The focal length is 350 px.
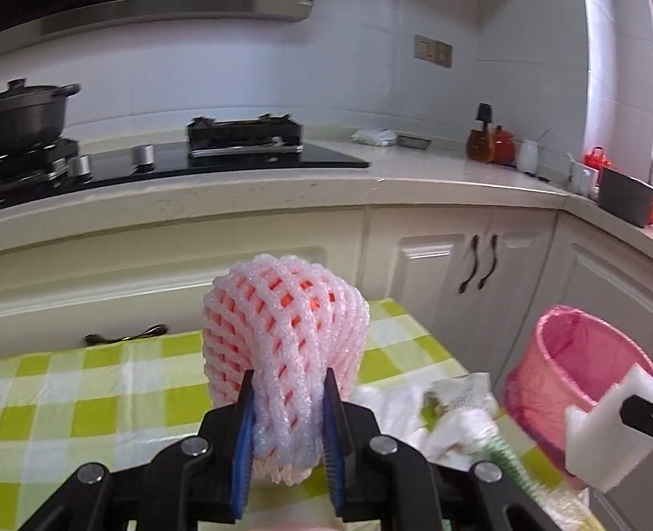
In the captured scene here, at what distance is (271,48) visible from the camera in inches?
33.06

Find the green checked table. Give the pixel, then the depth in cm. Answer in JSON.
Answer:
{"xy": [11, 410], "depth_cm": 25.5}

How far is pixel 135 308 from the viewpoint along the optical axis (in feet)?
1.385

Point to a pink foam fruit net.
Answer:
(286, 337)

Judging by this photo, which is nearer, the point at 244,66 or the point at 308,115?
the point at 244,66

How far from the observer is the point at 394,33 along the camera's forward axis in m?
0.951

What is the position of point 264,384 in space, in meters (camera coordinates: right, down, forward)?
(-0.021, 0.040, 0.111)

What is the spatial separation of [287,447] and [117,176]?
1.396ft

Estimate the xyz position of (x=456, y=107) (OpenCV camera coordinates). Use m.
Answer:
(0.506, -0.608, 1.163)

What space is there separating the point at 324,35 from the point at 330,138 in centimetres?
33.7

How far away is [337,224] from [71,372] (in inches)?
16.59

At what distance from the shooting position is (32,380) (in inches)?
12.05

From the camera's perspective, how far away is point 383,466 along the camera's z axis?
2.69 inches

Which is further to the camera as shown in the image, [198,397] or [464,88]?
[464,88]

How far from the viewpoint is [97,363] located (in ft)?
1.183

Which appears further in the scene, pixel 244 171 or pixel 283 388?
pixel 244 171

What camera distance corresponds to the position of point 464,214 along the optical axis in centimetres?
60.2

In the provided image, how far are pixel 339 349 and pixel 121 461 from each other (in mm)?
272

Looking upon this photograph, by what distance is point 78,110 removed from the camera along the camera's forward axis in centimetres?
68.4
